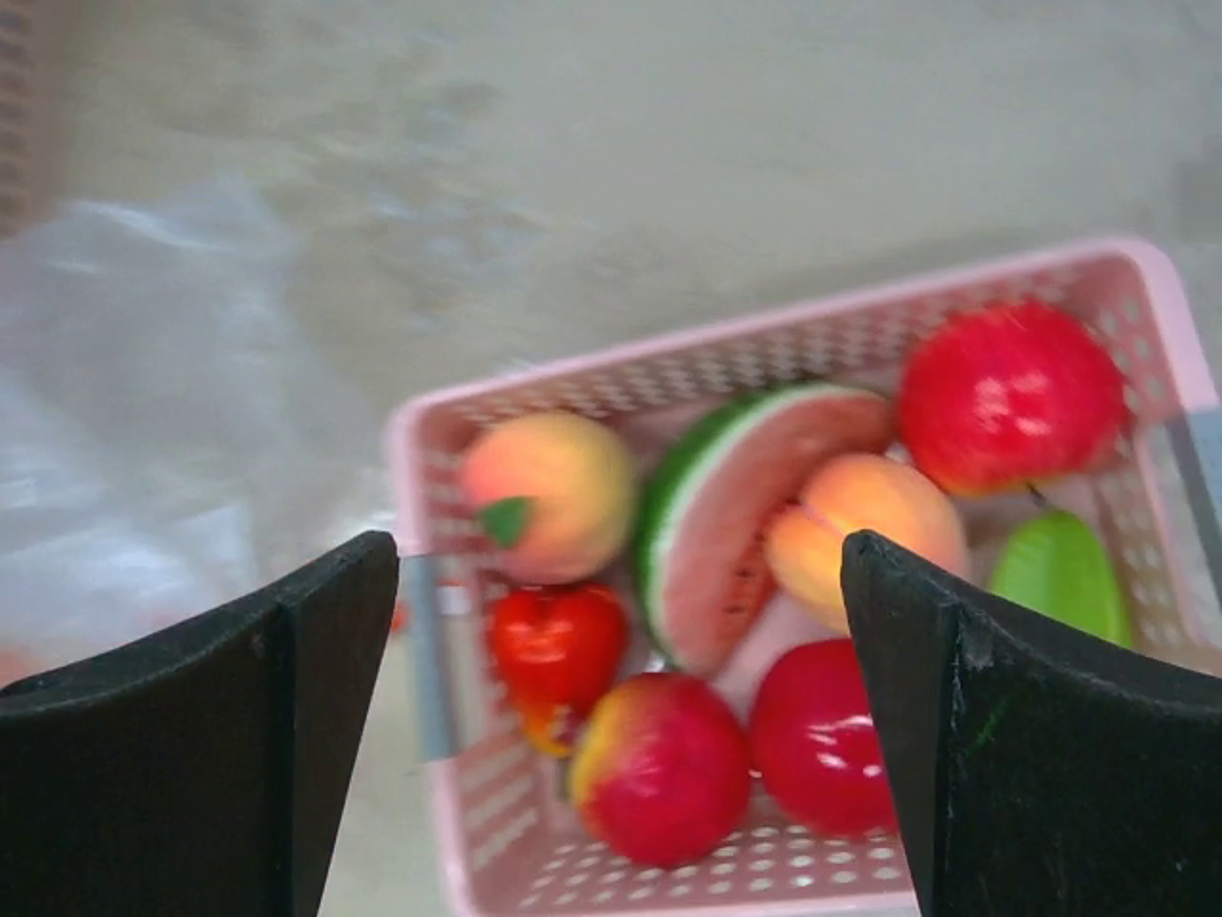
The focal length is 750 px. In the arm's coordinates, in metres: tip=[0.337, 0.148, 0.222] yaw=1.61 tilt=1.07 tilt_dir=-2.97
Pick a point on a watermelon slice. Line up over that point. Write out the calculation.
Watermelon slice: pixel (732, 472)
Spot straight below the gripper: (718, 569)
Offset right in the image ≈ 0.008 m
Offset up in the image ≈ 0.037 m
Image right, in the arm's axes = (cos(yaw), sin(yaw)) = (cos(1.61), sin(1.61)) = (-0.039, 0.999)
Image up, in the arm's axes = (-sin(yaw), cos(yaw)) = (-0.999, -0.039)
Move = offset right × image right + offset up × image up = 0.008 × (-0.039, 0.999) + 0.037 × (-0.999, -0.039) = (-0.037, 0.007) m
Goal = tip + move = (0.337, 0.148) + (-0.037, 0.007) = (0.300, 0.155) m
Length of the move = √((-0.037)² + 0.007²) = 0.038 m
Lined up before moving (within 0.02 m)? 0.038 ≥ 0.02, so no
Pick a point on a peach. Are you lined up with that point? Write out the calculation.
Peach: pixel (860, 491)
Spot straight below the gripper: (718, 569)
Offset right in the image ≈ 0.057 m
Offset up in the image ≈ 0.027 m
Image right, in the arm's axes = (cos(yaw), sin(yaw)) = (cos(1.61), sin(1.61)) = (-0.039, 0.999)
Image up, in the arm's axes = (-sin(yaw), cos(yaw)) = (-0.999, -0.039)
Move = offset right × image right + offset up × image up = 0.057 × (-0.039, 0.999) + 0.027 × (-0.999, -0.039) = (-0.029, 0.056) m
Goal = tip + move = (0.337, 0.148) + (-0.029, 0.056) = (0.308, 0.204) m
Length of the move = √((-0.029)² + 0.056²) = 0.063 m
Lined up (within 0.02 m)? 0.063 ≥ 0.02, so no
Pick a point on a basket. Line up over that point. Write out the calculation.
Basket: pixel (516, 849)
Spot straight below the gripper: (718, 569)
Offset right in the image ≈ -0.087 m
Offset up in the image ≈ -0.116 m
Image right, in the arm's axes = (cos(yaw), sin(yaw)) = (cos(1.61), sin(1.61)) = (-0.039, 0.999)
Image up, in the arm's axes = (-sin(yaw), cos(yaw)) = (-0.999, -0.039)
Move = offset right × image right + offset up × image up = -0.087 × (-0.039, 0.999) + (-0.116) × (-0.999, -0.039) = (0.119, -0.082) m
Goal = tip + move = (0.337, 0.148) + (0.119, -0.082) = (0.456, 0.066) m
Length of the move = √(0.119² + (-0.082)²) = 0.145 m
Lined up before moving (within 0.02 m)? 0.145 ≥ 0.02, so no
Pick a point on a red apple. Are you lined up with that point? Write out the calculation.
Red apple: pixel (1012, 396)
Spot straight below the gripper: (718, 569)
Offset right in the image ≈ 0.109 m
Offset up in the image ≈ 0.058 m
Image right, in the arm's axes = (cos(yaw), sin(yaw)) = (cos(1.61), sin(1.61)) = (-0.039, 0.999)
Image up, in the arm's axes = (-sin(yaw), cos(yaw)) = (-0.999, -0.039)
Move = offset right × image right + offset up × image up = 0.109 × (-0.039, 0.999) + 0.058 × (-0.999, -0.039) = (-0.062, 0.107) m
Goal = tip + move = (0.337, 0.148) + (-0.062, 0.107) = (0.275, 0.255) m
Length of the move = √((-0.062)² + 0.107²) = 0.124 m
Lined up (within 0.02 m)? 0.124 ≥ 0.02, so no
